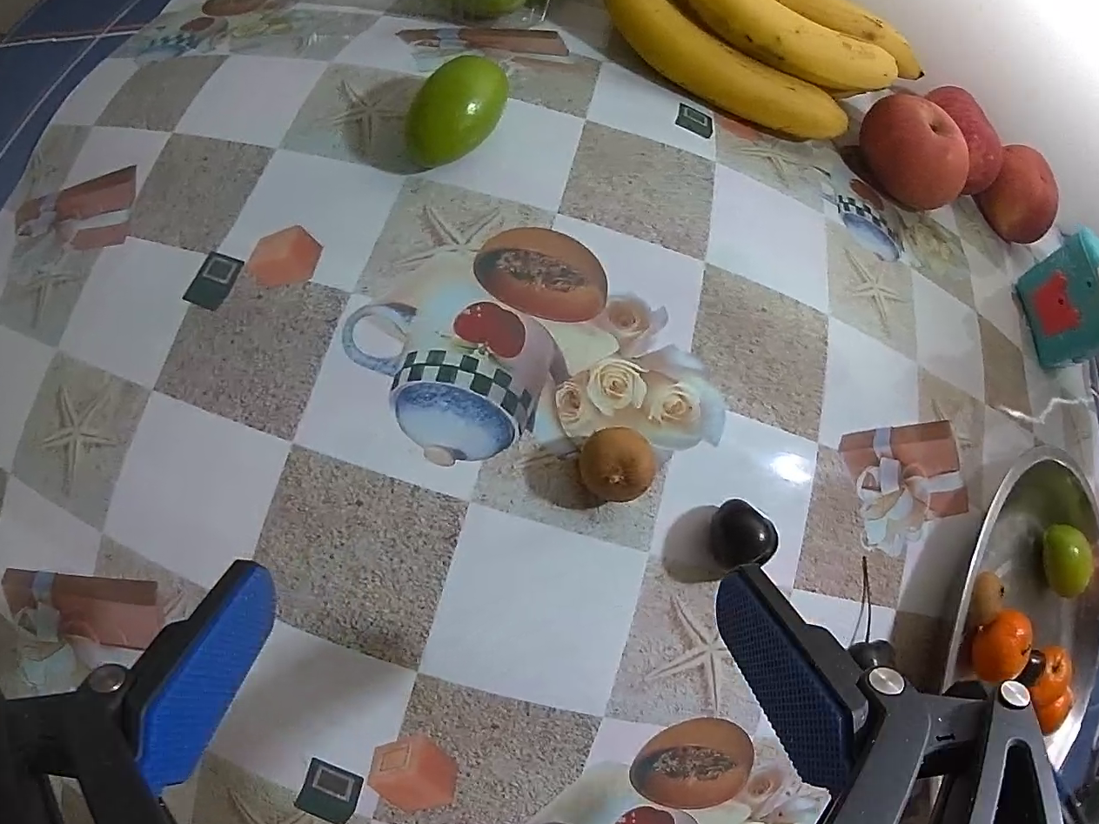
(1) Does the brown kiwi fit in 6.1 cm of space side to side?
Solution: yes
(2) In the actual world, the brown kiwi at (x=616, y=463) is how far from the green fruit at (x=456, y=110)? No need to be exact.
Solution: 15 cm
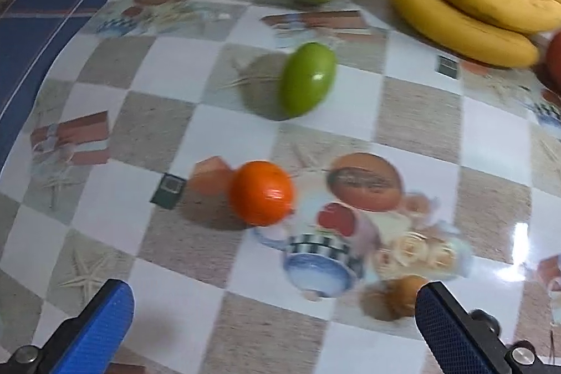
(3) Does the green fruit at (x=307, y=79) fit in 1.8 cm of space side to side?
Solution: no
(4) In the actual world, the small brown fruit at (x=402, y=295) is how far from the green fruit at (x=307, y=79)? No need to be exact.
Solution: 15 cm
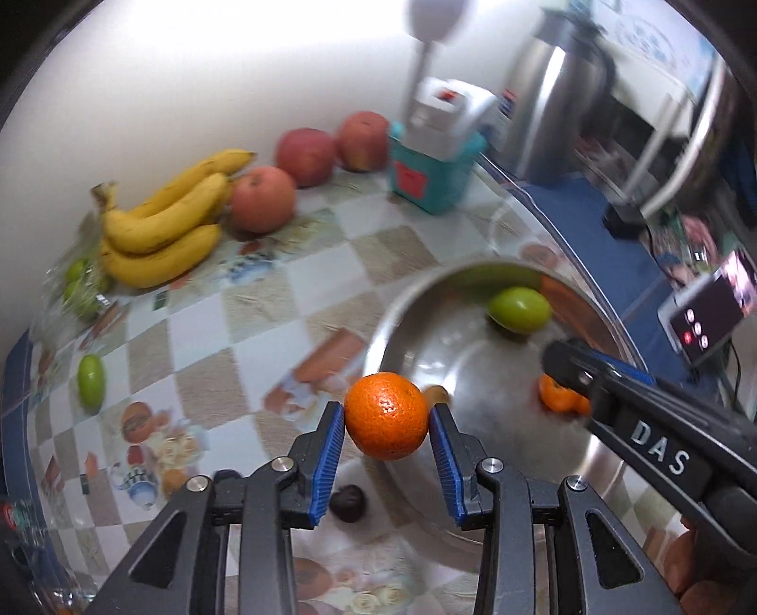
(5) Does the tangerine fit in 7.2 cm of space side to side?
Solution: yes
